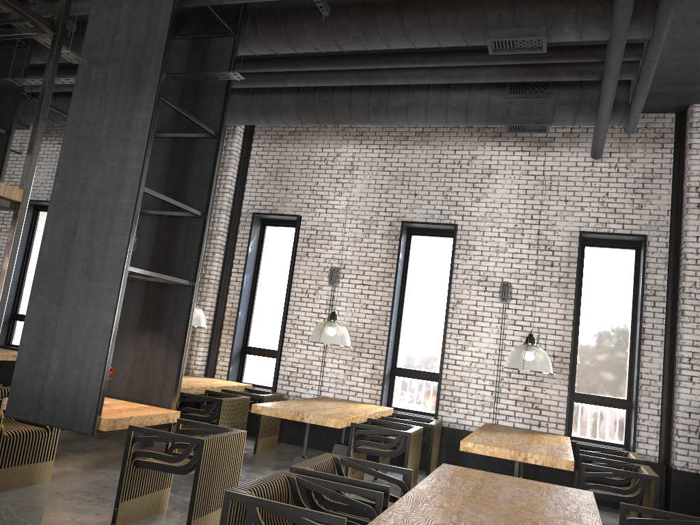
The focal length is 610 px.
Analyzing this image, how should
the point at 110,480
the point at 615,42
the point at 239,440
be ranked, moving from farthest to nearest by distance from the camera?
the point at 110,480
the point at 615,42
the point at 239,440

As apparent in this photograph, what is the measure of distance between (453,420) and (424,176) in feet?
11.2

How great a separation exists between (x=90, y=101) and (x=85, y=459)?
366 centimetres

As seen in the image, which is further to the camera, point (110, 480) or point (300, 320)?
point (300, 320)

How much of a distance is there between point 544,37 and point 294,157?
5144 mm

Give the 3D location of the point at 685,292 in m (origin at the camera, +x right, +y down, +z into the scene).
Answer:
(3.99, 0.51, 7.19)

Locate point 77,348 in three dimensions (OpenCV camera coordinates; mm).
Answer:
(-2021, 729, 4497)

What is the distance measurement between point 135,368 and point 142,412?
2.29ft

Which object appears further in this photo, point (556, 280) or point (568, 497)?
point (556, 280)

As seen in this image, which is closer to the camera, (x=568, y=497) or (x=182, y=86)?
(x=568, y=497)

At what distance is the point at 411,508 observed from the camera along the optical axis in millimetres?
2975

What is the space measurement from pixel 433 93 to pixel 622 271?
11.4ft

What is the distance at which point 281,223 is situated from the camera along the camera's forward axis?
9.65m

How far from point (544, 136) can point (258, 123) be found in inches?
155

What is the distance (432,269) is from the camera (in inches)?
347

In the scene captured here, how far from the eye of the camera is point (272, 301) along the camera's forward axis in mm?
9536

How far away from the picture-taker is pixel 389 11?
5.40 meters

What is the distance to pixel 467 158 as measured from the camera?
8650 millimetres

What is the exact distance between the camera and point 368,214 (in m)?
8.97

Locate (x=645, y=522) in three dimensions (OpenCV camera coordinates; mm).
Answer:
(1882, 1734, 3857)

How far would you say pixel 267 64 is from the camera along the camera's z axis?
703 cm

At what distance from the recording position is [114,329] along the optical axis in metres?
4.44

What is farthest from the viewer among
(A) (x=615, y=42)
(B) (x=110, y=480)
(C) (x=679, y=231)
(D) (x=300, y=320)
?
(D) (x=300, y=320)
